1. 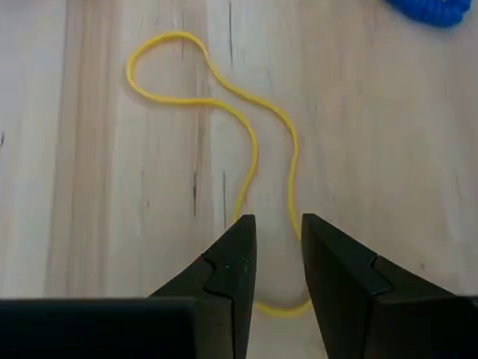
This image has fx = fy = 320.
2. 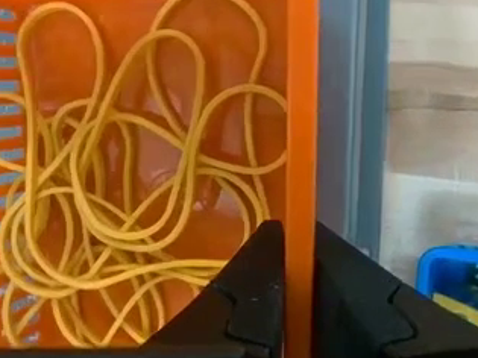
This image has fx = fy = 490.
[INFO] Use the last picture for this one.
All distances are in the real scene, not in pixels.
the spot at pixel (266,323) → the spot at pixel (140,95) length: 0.12 m
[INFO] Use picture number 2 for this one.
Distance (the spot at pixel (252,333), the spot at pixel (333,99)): 0.22 m
